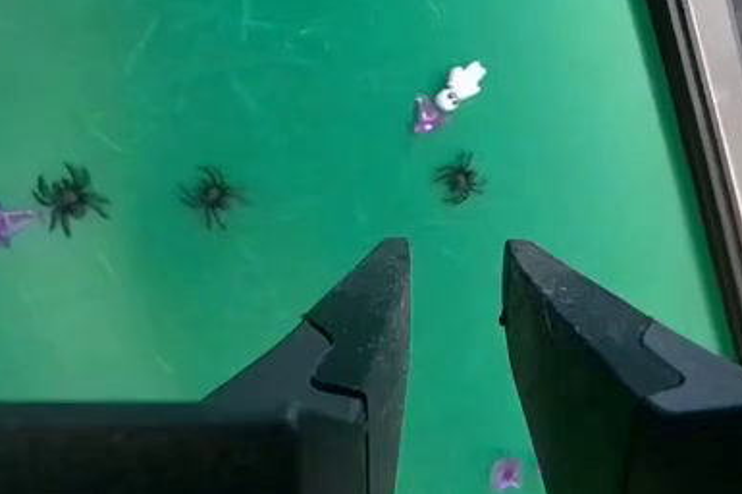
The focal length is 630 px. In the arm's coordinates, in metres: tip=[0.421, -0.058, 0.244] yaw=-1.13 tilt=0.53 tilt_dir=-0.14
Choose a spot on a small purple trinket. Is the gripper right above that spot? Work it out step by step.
Small purple trinket: pixel (4, 220)
Spot straight below the gripper: (292, 233)
Offset right in the picture ≈ -0.137 m
Offset up in the picture ≈ 0.006 m
Picture right, in the arm's axes = (cos(yaw), sin(yaw)) = (cos(-1.13), sin(-1.13)) = (0.427, -0.904)
Picture up, in the arm's axes = (-sin(yaw), cos(yaw)) = (0.904, 0.427)
Move = offset right · picture right + offset up · picture up = -0.137 · (0.427, -0.904) + 0.006 · (0.904, 0.427) = (-0.053, 0.126) m
New position = tip + move = (0.421, -0.058) + (-0.053, 0.126) = (0.368, 0.068) m
Length of the move = √((-0.053)² + 0.126²) = 0.137 m
Lined up (within 0.02 m)? 0.137 ≥ 0.02, so no
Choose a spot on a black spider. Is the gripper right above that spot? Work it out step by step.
Black spider: pixel (70, 197)
Spot straight below the gripper: (292, 233)
Offset right in the picture ≈ -0.110 m
Offset up in the picture ≈ 0.018 m
Picture right, in the arm's axes = (cos(yaw), sin(yaw)) = (cos(-1.13), sin(-1.13)) = (0.427, -0.904)
Picture up, in the arm's axes = (-sin(yaw), cos(yaw)) = (0.904, 0.427)
Move = offset right · picture right + offset up · picture up = -0.110 · (0.427, -0.904) + 0.018 · (0.904, 0.427) = (-0.031, 0.107) m
New position = tip + move = (0.421, -0.058) + (-0.031, 0.107) = (0.390, 0.049) m
Length of the move = √((-0.031)² + 0.107²) = 0.111 m
Lined up (within 0.02 m)? 0.111 ≥ 0.02, so no
